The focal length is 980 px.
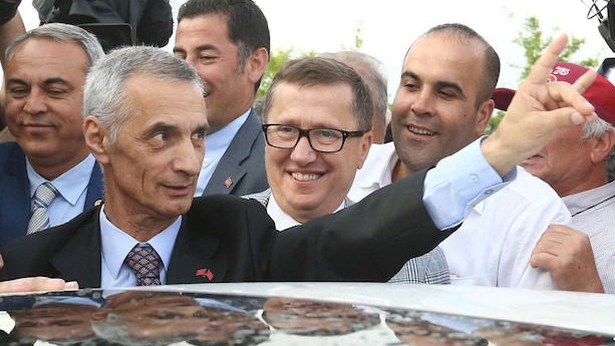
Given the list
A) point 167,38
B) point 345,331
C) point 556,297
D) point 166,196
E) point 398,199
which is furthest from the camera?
point 167,38

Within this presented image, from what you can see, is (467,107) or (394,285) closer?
(394,285)

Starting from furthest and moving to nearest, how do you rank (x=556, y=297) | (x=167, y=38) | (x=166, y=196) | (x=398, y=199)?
(x=167, y=38), (x=166, y=196), (x=398, y=199), (x=556, y=297)

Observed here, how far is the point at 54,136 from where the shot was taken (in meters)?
3.44

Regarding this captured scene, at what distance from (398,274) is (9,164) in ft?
4.97

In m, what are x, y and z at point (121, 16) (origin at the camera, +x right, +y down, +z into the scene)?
(-0.85, -0.72, 4.52)

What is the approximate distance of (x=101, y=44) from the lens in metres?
4.21

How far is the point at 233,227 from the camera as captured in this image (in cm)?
255

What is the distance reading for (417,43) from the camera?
3.83 meters

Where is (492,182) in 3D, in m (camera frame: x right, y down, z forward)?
(0.41, 0.02, 2.16)

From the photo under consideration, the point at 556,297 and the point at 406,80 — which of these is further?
the point at 406,80

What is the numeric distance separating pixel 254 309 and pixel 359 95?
2.05 metres

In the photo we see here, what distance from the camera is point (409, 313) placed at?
3.81 feet

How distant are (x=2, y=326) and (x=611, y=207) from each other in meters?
2.76

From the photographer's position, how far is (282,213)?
10.7 feet

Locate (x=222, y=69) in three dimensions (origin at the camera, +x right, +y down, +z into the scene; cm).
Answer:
(-36, -43, 414)

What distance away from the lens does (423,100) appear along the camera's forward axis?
3.75 metres

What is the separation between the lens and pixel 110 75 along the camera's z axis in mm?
2847

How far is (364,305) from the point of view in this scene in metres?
1.21

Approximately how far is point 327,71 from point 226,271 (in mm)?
899

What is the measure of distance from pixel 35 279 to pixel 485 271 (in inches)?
65.1

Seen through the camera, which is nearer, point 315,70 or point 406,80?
point 315,70

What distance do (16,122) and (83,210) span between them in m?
0.40
